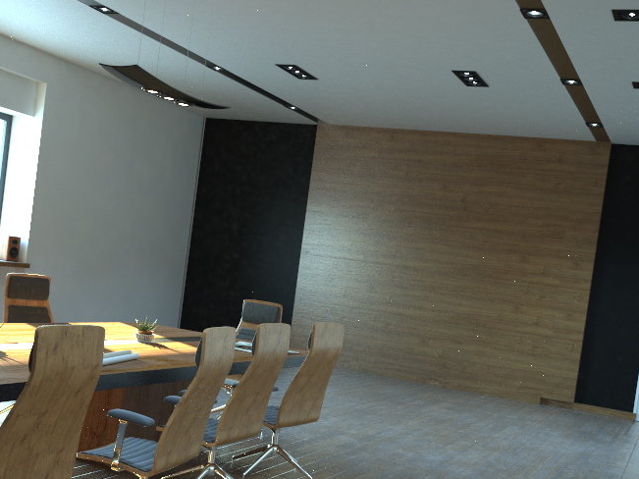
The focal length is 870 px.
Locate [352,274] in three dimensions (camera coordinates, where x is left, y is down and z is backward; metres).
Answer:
(-0.51, 0.54, -13.28)

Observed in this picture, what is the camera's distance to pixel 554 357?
39.2 feet

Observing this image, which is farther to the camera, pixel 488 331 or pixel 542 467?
pixel 488 331

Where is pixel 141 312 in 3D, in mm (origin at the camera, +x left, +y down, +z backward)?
(2775, 1147, -13611)

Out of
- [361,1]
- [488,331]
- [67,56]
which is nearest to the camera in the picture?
[361,1]

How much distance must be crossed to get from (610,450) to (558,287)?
351 cm

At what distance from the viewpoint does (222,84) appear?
11718mm

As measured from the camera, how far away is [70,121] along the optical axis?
38.6 ft

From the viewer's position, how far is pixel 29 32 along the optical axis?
10.2m

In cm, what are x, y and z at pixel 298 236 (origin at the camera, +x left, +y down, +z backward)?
(32, -5, -1382)

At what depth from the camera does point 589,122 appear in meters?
10.9

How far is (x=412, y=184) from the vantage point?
13025 mm

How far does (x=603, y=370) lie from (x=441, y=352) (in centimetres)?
228

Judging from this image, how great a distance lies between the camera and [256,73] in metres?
10.7

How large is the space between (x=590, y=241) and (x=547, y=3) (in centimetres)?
581

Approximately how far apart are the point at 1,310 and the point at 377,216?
549 centimetres

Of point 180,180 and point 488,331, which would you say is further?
point 180,180

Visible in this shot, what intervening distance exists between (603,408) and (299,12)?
23.1ft

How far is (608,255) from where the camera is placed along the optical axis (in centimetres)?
1189

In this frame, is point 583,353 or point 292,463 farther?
point 583,353

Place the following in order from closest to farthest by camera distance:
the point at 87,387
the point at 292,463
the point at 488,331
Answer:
the point at 87,387 < the point at 292,463 < the point at 488,331

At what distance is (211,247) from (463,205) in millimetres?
4312

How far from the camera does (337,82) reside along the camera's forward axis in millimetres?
10615
